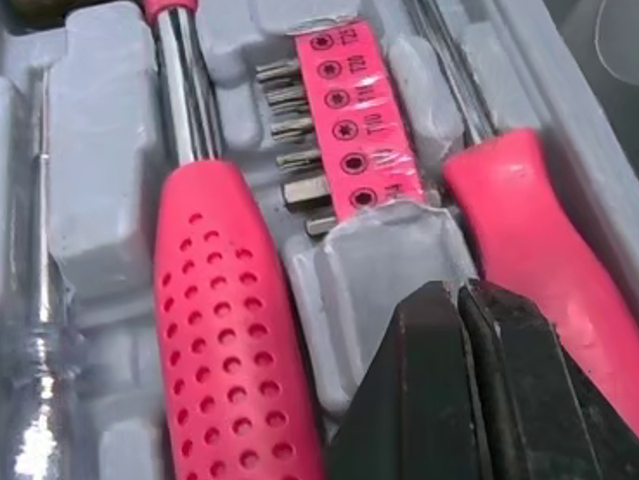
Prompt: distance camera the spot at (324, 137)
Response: 12.4 cm

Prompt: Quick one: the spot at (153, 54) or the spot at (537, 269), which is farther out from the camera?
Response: the spot at (153, 54)

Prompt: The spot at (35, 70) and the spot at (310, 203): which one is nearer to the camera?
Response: the spot at (310, 203)

